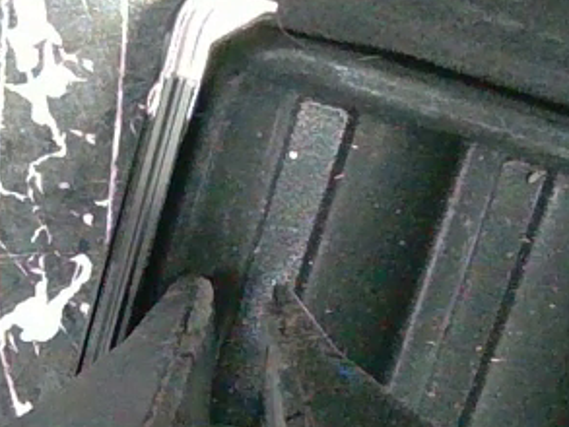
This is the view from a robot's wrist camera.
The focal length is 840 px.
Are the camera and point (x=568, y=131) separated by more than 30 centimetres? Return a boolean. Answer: False
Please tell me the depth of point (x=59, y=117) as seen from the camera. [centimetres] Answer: Roughly 15.6 centimetres
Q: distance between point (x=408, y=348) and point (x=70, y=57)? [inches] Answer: Roughly 3.4 inches
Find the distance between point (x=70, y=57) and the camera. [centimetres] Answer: Roughly 15.5 centimetres
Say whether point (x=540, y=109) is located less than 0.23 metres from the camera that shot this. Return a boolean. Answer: True
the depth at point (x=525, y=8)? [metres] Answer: Roughly 0.129 metres
